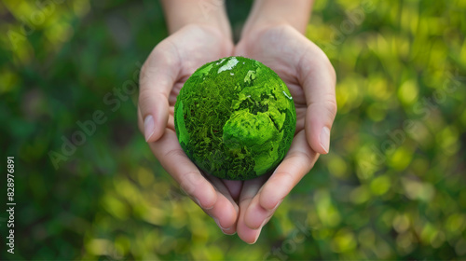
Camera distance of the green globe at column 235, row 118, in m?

0.467 m

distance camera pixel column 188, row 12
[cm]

64.5 cm

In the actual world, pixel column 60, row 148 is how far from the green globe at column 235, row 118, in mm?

287 mm

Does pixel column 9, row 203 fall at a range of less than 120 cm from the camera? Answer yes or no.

yes

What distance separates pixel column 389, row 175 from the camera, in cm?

68.3 cm

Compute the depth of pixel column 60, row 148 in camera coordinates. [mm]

683 mm

